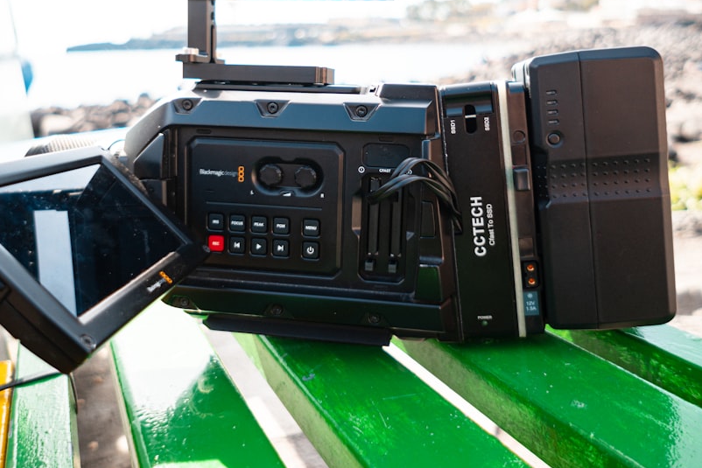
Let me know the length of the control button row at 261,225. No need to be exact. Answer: Around 7 cm.
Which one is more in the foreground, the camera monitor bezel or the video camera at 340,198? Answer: The camera monitor bezel.
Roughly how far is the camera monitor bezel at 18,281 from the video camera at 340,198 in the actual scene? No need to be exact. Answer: Around 17 cm.
